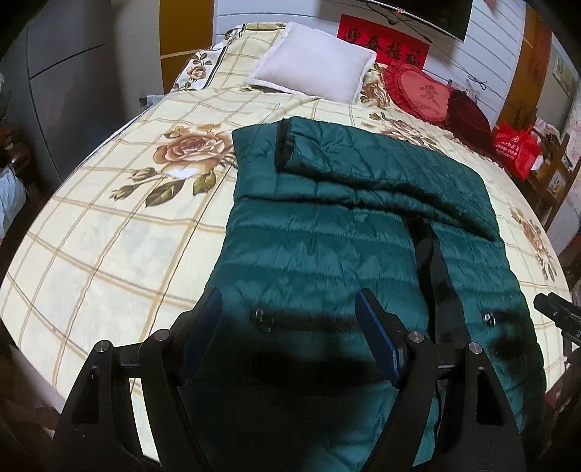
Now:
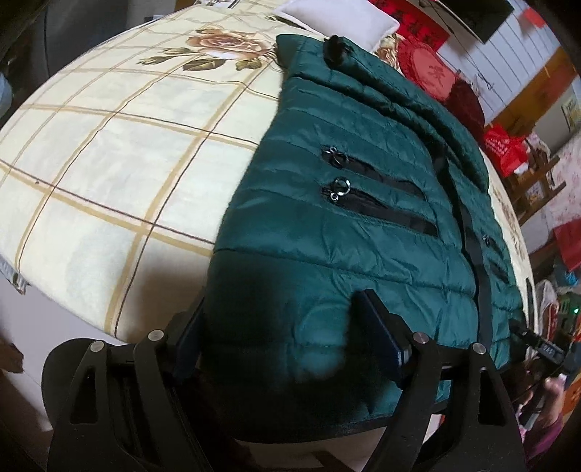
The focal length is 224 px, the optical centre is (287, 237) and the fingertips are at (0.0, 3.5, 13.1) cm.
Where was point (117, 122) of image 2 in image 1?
[97, 283]
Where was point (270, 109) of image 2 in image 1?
[215, 252]
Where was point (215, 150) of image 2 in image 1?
[168, 317]
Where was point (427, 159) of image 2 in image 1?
[405, 253]
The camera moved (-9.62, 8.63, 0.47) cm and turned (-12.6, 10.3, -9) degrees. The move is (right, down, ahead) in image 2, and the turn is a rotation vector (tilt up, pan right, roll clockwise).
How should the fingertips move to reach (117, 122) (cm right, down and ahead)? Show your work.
In image 1: (97, 283)
Lens distortion: too large to triangulate
Estimated depth ≈ 14.4 cm
Right of the camera ≈ -16.0 cm
Down from the camera ≈ -10.8 cm
From the fingertips = (right, down, depth) - fingertips = (-16.0, -10.8, 14.4) - (0.0, 3.5, 13.1) = (-16.0, -14.3, 1.3) cm
Would the fingertips close on that exact spot? no
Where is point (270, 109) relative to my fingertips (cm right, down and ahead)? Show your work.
In image 1: (215, 252)
Lens distortion: large, but it mostly cancels out here
Corrected for the turn = (215, 252) rotated by (12.6, -10.3, 9) degrees = (168, 186)
Shift in x = 168 - 270 = -102 px
Pixels from centre = 168 - 287 = -119 px
Depth = (focal length * move right - pixels from centre * move ahead) / shift = (224 * (-9.62) - (-119) * 0.47) / (-102) = (-2154.88 - (-55.93)) / (-102) = -2098.95 / (-102) = 20.6 cm
Right of the camera ≈ -1.8 cm
Down from the camera ≈ -13.4 cm
From the fingertips = (right, down, depth) - fingertips = (-1.8, -13.4, 20.6) - (0.0, 3.5, 13.1) = (-1.8, -16.9, 7.5) cm
Would the fingertips close on that exact spot? no
